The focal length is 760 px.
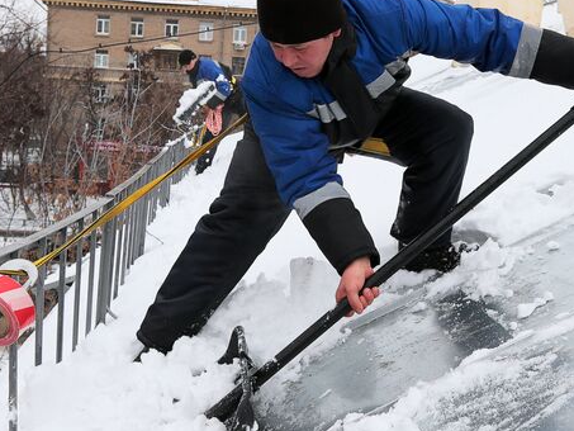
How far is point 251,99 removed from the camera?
8.29 ft

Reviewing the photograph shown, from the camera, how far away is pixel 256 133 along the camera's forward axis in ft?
9.00

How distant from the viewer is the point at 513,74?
104 inches

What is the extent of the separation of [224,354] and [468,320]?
89 centimetres

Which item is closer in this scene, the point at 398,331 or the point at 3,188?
the point at 398,331

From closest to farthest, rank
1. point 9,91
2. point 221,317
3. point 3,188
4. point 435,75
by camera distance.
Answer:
point 221,317 → point 435,75 → point 9,91 → point 3,188

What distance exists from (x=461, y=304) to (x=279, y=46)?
4.08 ft

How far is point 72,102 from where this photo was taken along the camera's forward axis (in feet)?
82.3

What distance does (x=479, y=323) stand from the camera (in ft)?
8.92

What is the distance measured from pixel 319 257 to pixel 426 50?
4.11 ft

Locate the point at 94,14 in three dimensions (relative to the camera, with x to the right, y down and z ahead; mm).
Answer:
(-11827, -12329, 46623)

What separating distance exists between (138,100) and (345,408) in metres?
22.4

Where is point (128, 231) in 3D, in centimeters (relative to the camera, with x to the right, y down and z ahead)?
(-110, 11, 528)

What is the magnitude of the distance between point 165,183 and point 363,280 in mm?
7033

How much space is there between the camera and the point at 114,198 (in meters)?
4.33

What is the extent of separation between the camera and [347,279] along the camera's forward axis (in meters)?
2.31

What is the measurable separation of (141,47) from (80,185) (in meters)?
24.9

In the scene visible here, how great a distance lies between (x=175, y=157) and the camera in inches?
408

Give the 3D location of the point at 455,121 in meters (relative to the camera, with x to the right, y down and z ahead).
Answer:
(0.64, -0.36, 2.93)

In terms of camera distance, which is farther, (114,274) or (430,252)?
(114,274)

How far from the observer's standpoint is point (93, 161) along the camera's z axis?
63.1 ft

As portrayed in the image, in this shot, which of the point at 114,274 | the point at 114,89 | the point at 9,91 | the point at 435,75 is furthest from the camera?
the point at 114,89

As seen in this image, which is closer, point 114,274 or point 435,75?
point 114,274
